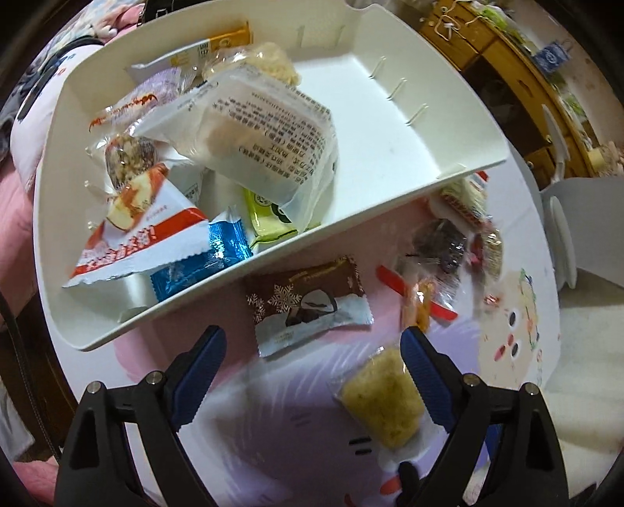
### what depth is the orange candy pack at (419,308) at
In meters, please. Reply in plain English.
Relative to the camera, the orange candy pack at (419,308) sits at a depth of 0.173 meters.

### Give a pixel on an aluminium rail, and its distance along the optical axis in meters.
This image doesn't seem to have an aluminium rail in it.

### how far away is the white bin at (394,117) from point (120,383)
In meters, please. Reply in plain English.
As the crow flies, point (120,383) to the white bin at (394,117) is 0.345 meters.

### What's the camera depth reading for the brown snowflake-printed packet in meters? Reply in plain English.
The distance from the camera to the brown snowflake-printed packet is 0.158 meters.

### Locate a dark wrapped sweet with one point.
(443,244)

